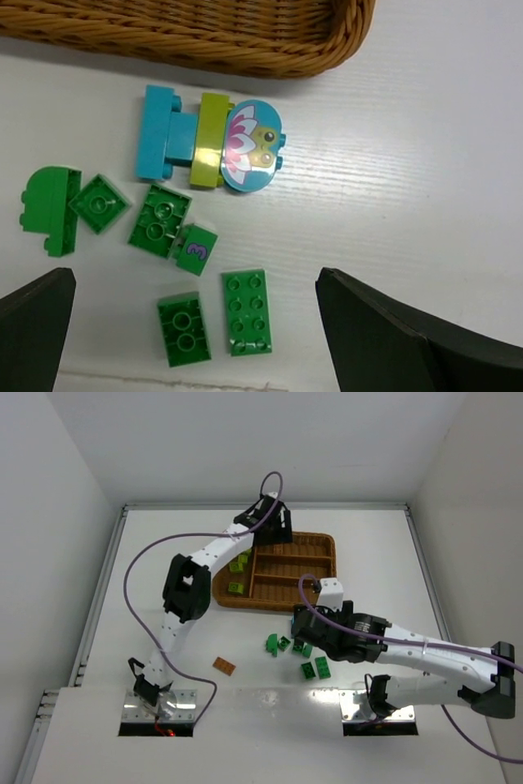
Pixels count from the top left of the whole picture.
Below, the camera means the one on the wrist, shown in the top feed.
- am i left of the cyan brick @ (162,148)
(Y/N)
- N.
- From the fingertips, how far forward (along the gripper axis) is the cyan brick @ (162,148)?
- 5.7 in.
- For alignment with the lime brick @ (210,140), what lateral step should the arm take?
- Right: 0.4 in.
